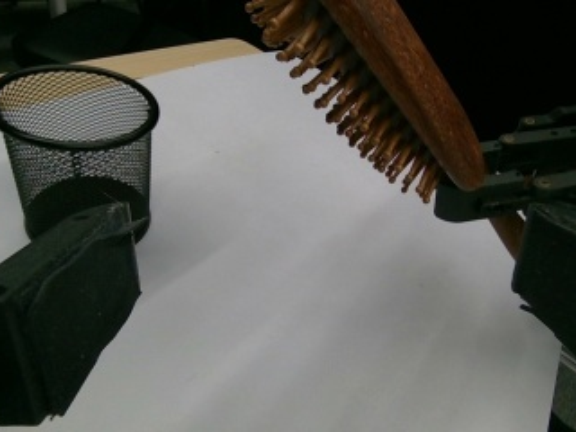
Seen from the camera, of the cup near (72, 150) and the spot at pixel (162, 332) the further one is the spot at pixel (162, 332).
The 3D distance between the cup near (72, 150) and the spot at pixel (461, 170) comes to 0.19 meters.
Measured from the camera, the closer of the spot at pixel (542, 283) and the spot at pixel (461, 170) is the spot at pixel (542, 283).
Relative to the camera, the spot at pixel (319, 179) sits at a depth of 0.41 meters.
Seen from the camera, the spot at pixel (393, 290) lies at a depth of 0.32 meters.
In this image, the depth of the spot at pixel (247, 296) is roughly 0.28 meters.
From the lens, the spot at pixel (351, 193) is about 0.40 meters away.
